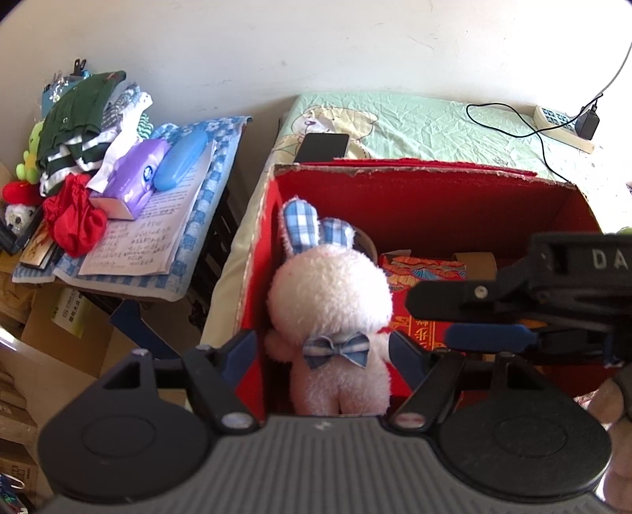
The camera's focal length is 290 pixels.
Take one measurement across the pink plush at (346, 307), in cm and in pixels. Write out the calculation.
Physical span ≈ 7.6 cm
Edge pixels: (268, 306), (392, 309)
Apparent span = √((392 - 268)² + (309 - 306)²) = 124 px
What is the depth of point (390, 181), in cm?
22.3
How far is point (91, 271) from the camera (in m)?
0.353
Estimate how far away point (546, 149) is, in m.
0.428
